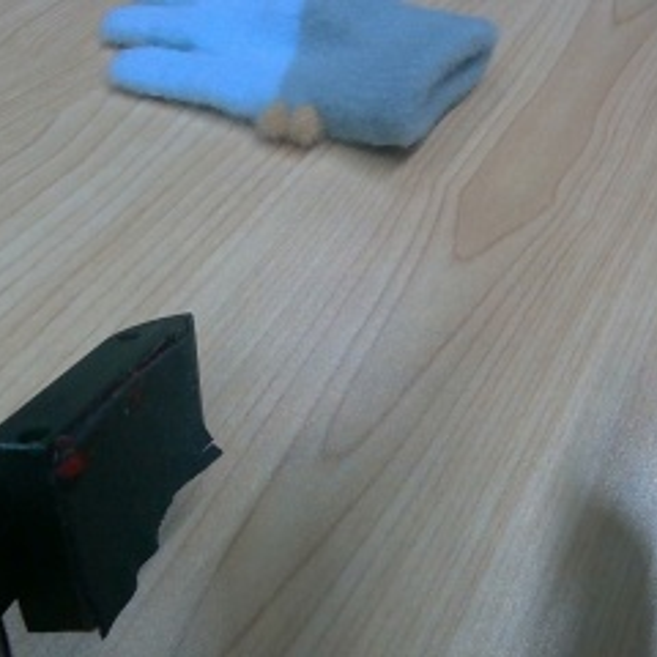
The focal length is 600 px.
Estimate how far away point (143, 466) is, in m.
0.077
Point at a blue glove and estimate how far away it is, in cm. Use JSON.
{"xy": [343, 69], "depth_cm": 16.6}
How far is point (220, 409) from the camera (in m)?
0.123
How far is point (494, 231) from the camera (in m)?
0.151
